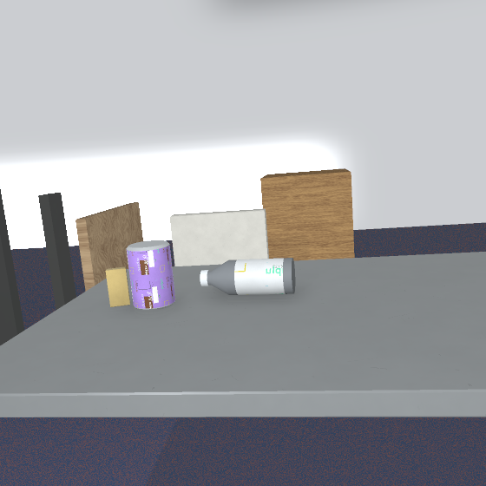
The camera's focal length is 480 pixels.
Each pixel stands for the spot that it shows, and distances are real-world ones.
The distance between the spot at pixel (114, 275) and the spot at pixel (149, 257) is 9.4cm.
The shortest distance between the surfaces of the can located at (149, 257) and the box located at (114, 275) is 1.1cm.
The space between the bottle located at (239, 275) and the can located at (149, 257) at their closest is 4.8cm.
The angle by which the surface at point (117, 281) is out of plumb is 0 deg.
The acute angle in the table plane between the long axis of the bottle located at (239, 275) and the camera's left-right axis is 11 deg.
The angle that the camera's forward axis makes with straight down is 80 deg.
